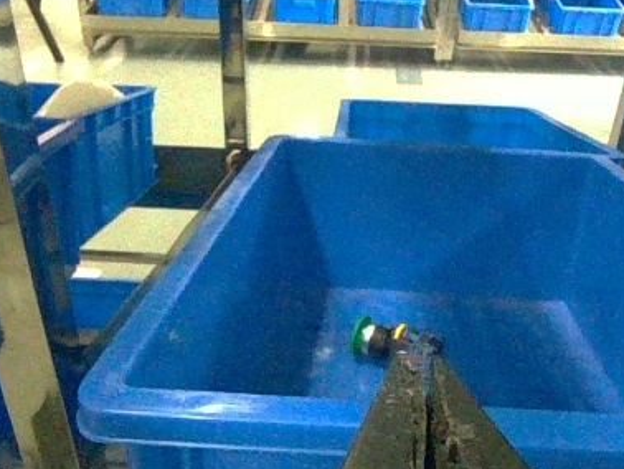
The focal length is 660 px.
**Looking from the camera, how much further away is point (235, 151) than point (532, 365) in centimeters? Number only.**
49.6

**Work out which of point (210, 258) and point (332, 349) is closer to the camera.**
point (210, 258)

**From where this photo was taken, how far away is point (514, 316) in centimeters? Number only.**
70.1

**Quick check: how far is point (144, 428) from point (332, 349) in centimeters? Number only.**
39.6

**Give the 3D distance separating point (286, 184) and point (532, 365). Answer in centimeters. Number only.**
30.4

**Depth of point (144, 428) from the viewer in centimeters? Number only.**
25.9

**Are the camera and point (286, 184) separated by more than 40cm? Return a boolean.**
True

